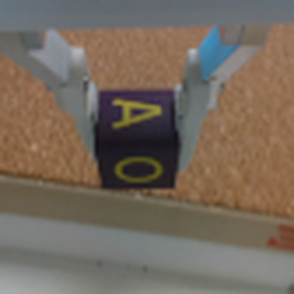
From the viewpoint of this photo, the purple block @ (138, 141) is 7.1 in away.
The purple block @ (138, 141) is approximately 1.6 in in width.
